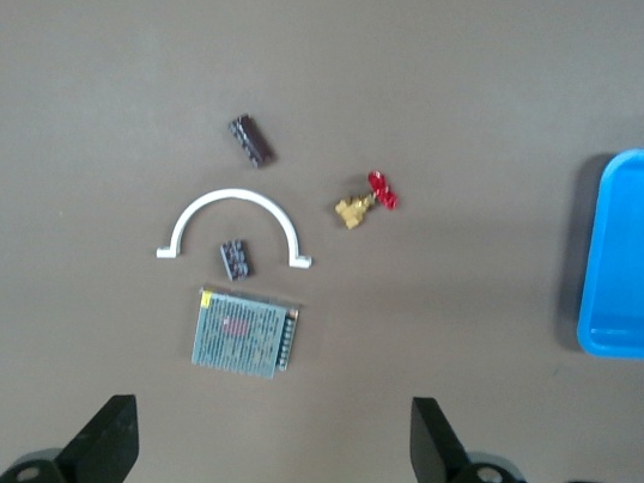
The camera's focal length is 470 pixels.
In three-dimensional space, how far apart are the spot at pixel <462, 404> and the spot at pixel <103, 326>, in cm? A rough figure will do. 51
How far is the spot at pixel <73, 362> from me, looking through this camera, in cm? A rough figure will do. 64
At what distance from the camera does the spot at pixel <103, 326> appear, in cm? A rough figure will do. 63
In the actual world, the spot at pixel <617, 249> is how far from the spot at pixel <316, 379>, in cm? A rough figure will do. 43
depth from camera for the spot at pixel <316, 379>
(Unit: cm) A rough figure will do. 64
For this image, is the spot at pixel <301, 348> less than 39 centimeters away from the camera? no
